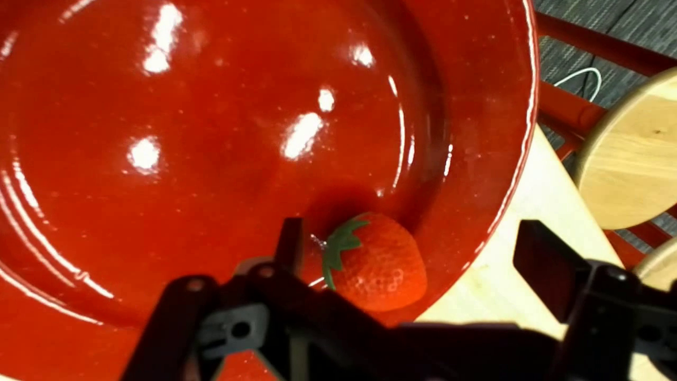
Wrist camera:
(1) Which is the closer of the two, the wooden stool at (626, 171) or the strawberry?
Solution: The strawberry
(2) Test: the strawberry width greater than 0.09 metres? True or false?
Solution: False
(3) How far does the red plate lie from the point of view of this shot? A rough figure will do.
Solution: 0.15 metres
